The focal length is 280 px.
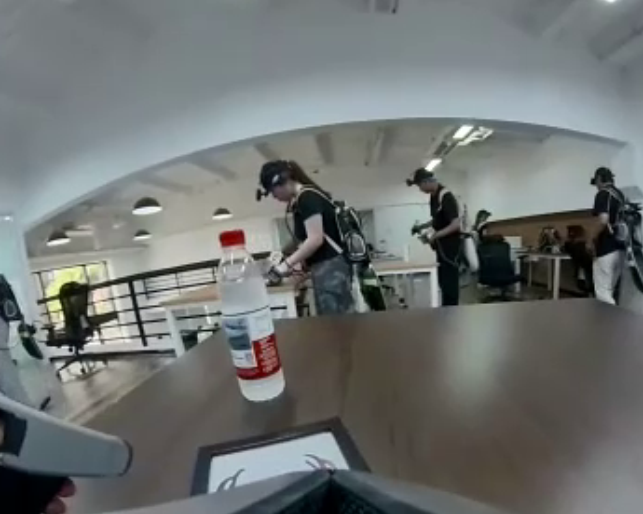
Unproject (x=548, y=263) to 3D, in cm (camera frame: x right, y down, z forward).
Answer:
(321.8, -8.3, 340.2)

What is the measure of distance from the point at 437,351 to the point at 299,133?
8.937ft

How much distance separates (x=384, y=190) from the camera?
5165 millimetres

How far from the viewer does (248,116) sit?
2701 millimetres

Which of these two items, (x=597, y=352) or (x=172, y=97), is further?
(x=172, y=97)

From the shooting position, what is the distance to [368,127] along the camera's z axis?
2730 mm

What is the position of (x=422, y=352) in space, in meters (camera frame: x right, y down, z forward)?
(0.168, 0.154, 0.430)

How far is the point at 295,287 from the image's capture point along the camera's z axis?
1.782 m

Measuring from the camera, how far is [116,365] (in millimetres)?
2853

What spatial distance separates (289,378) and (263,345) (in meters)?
0.095

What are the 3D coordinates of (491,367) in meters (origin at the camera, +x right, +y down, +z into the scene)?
(0.246, 0.149, 0.342)

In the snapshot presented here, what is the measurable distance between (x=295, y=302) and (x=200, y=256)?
3.667 meters

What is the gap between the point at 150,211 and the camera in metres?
4.469

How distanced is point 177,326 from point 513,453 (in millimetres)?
2145

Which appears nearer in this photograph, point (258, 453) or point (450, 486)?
point (450, 486)

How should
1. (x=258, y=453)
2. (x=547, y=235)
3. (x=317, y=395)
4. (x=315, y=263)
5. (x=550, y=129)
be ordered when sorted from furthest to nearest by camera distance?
(x=547, y=235), (x=550, y=129), (x=315, y=263), (x=317, y=395), (x=258, y=453)

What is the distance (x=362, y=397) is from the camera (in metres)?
0.314

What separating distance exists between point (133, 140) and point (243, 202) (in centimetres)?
207.6

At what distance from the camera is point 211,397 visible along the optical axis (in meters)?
0.359

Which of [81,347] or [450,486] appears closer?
[450,486]

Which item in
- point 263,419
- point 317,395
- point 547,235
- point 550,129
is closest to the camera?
point 263,419

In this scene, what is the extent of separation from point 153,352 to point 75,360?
1066mm

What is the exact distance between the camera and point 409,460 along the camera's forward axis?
0.193 metres
